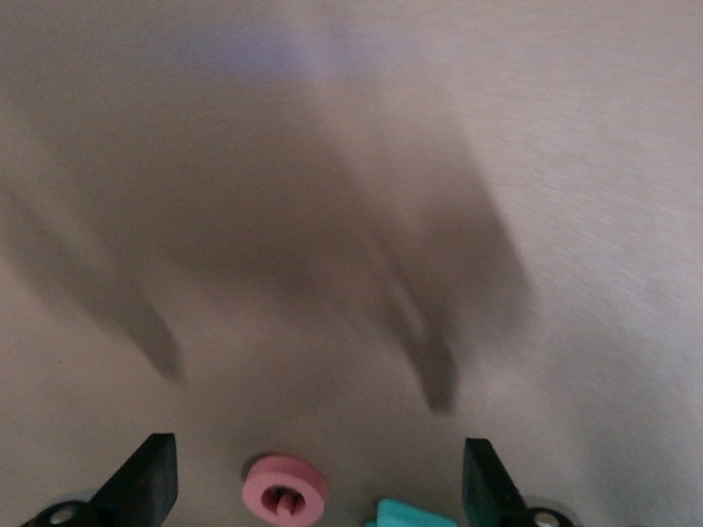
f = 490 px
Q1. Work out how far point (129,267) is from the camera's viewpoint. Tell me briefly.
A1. From where the picture was taken, point (129,267) is about 15.5 centimetres away.

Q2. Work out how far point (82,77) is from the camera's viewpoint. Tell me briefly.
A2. From where the picture was taken, point (82,77) is about 13.0 centimetres away.

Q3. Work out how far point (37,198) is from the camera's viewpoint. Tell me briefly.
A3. From where the picture was taken, point (37,198) is about 14.8 centimetres away.

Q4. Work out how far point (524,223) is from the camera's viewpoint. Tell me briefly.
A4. From where the picture was taken, point (524,223) is about 13.2 centimetres away.

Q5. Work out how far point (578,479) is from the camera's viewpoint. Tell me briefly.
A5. From where the picture was taken, point (578,479) is about 17.1 centimetres away.

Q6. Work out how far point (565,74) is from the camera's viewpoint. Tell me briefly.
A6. From where the picture was taken, point (565,74) is about 11.5 centimetres away.

